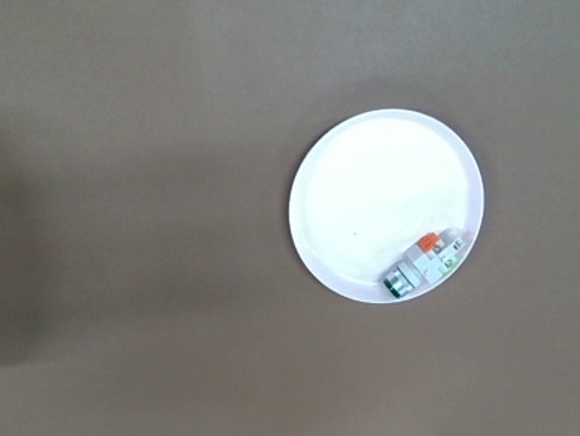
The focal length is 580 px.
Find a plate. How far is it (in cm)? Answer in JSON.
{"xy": [389, 178], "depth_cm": 54.8}
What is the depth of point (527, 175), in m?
0.553
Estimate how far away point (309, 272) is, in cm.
58.1
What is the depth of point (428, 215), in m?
0.561
